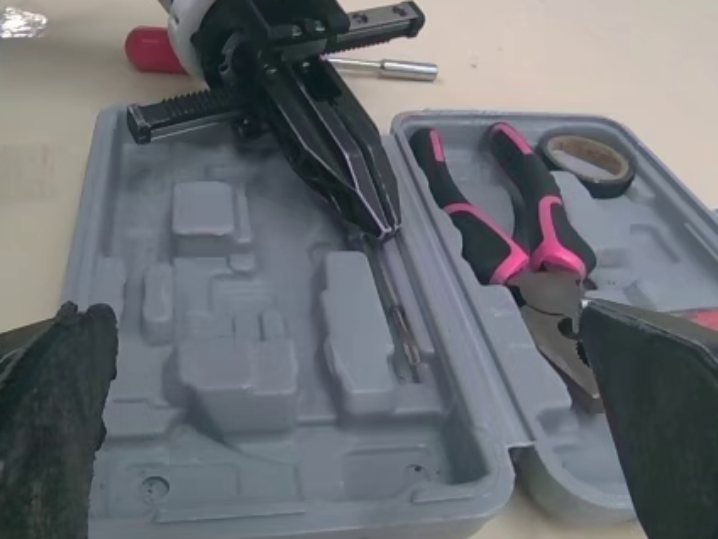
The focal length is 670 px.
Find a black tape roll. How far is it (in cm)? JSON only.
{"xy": [563, 148], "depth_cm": 31.1}
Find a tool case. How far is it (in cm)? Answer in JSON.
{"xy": [273, 441], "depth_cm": 17.8}
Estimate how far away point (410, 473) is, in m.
0.175
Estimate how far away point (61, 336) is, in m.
0.081
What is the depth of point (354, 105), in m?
0.249
